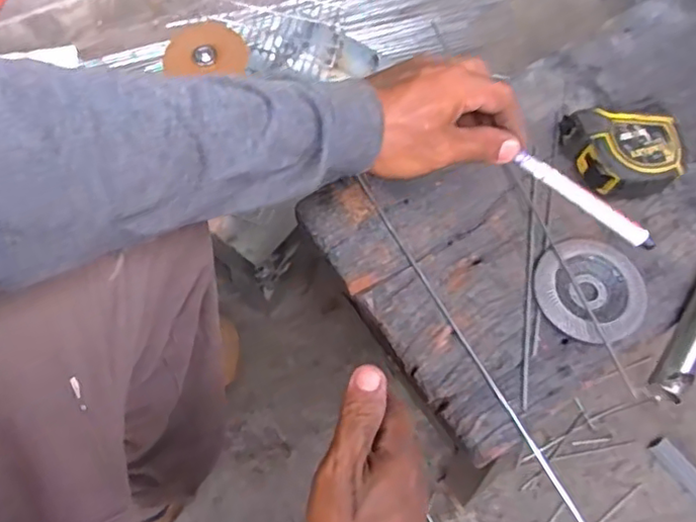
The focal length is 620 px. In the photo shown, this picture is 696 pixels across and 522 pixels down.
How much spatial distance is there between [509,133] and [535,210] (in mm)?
117

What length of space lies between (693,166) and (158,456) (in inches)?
22.45

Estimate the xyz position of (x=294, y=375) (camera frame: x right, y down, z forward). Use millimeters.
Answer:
(-76, 163, 871)

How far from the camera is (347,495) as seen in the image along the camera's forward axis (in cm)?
33.9

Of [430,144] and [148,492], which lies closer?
[430,144]

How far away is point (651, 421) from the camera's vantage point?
33.46 inches

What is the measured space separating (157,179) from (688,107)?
486 mm

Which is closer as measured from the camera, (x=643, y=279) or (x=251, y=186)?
(x=251, y=186)

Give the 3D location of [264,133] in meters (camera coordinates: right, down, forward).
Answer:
(-0.045, -0.069, 0.331)

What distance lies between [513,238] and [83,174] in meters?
0.343

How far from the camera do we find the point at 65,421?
37.4 centimetres

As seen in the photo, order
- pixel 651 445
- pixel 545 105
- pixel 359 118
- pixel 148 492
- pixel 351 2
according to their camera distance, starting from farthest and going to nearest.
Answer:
pixel 351 2, pixel 651 445, pixel 148 492, pixel 545 105, pixel 359 118

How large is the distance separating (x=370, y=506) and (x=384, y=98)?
0.231m

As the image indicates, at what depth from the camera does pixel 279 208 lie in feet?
2.643

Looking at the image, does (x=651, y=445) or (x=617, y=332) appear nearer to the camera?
(x=617, y=332)

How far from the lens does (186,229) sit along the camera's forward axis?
43.9 centimetres

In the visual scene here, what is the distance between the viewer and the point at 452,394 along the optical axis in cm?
45.3

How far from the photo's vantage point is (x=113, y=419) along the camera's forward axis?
38.8 centimetres

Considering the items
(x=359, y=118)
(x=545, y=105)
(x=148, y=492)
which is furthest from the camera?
(x=148, y=492)

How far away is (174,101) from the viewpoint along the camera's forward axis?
0.307 metres

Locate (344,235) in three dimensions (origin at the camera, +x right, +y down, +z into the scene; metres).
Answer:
(-0.003, -0.021, 0.496)

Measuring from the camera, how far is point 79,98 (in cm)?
28.6

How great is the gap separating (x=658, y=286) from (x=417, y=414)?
41.7 centimetres
